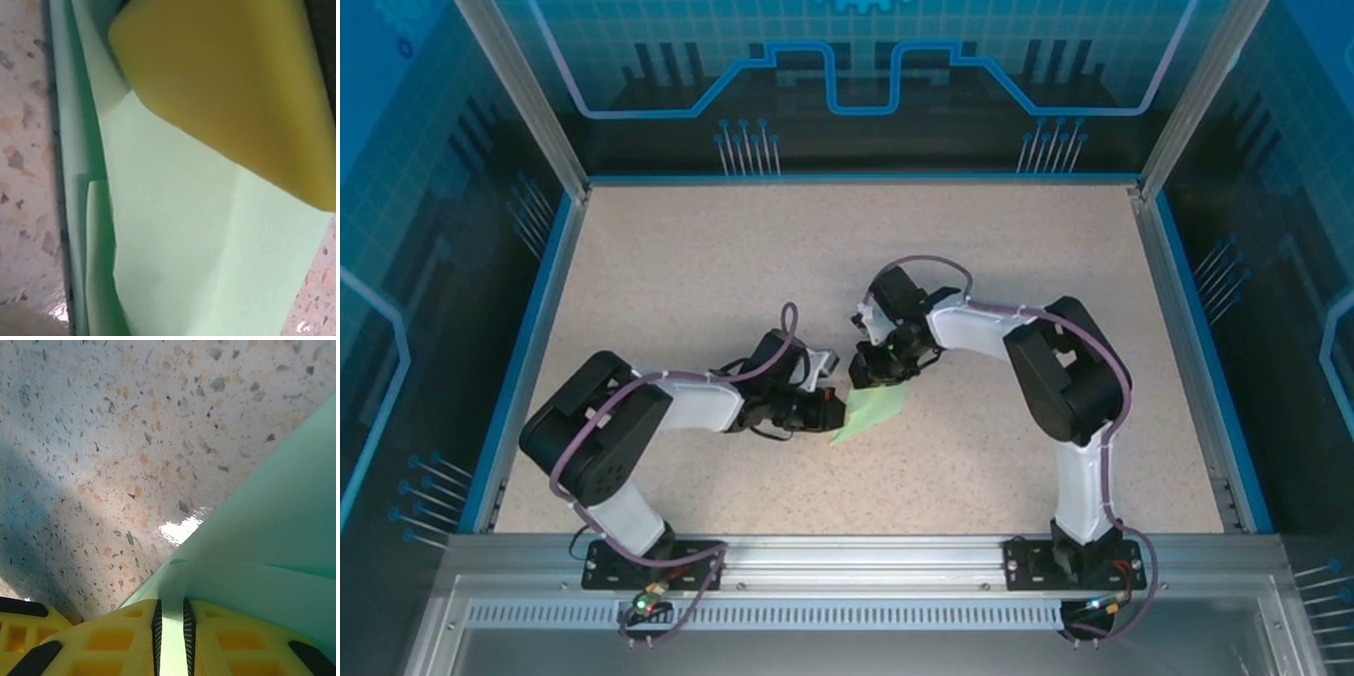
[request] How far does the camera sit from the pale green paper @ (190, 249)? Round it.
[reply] about 10 centimeters
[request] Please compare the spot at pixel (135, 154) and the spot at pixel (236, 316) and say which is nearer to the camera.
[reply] the spot at pixel (135, 154)
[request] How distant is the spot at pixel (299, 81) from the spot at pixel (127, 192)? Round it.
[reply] about 4 centimeters
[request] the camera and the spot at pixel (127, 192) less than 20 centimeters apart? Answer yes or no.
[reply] yes
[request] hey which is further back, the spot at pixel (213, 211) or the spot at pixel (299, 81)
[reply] the spot at pixel (213, 211)
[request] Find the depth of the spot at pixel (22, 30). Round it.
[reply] about 8 centimeters
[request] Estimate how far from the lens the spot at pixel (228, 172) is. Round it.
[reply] about 10 centimeters
